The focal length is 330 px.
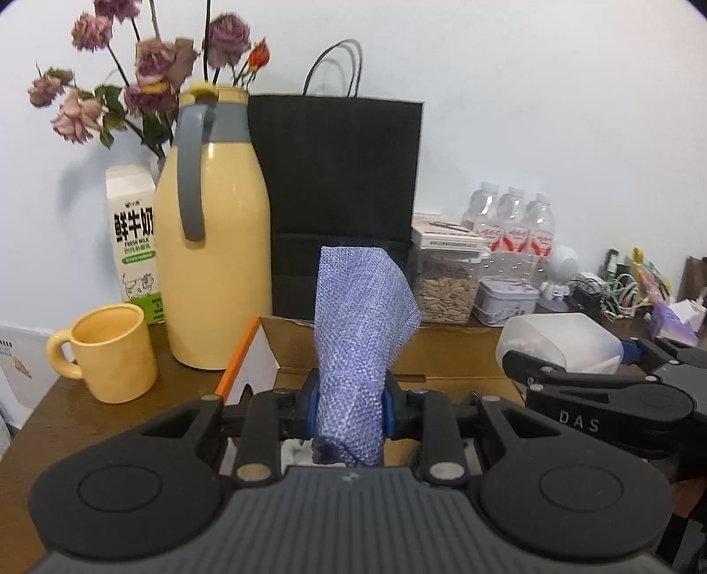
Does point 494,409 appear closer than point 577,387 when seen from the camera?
Yes

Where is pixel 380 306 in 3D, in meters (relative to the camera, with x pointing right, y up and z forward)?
(0.013, -0.005, 0.153)

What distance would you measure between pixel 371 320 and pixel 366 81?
1.615ft

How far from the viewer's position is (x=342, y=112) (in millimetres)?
395

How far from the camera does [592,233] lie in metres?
0.61

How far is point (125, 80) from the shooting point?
302 mm

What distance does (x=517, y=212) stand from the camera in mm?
556

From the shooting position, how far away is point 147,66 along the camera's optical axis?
0.25 meters

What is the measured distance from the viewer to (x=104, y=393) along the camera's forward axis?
0.27 meters

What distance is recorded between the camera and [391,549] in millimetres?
40

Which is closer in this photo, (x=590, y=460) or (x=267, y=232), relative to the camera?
(x=590, y=460)

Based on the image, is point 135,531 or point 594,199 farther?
point 594,199

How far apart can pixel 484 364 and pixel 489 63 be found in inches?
20.76

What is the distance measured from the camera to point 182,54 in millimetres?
263

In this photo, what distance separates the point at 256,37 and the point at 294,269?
0.41 m

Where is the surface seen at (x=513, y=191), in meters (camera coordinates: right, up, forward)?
(0.299, 0.192, 0.537)

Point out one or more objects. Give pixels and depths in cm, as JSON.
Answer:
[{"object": "translucent plastic container", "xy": [561, 340], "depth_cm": 17.9}, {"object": "purple woven cloth pouch", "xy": [360, 336], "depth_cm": 13.7}, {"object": "open cardboard box", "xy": [442, 349], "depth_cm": 35.9}, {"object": "brown table", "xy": [111, 424], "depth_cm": 24.8}]

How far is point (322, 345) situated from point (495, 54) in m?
0.63
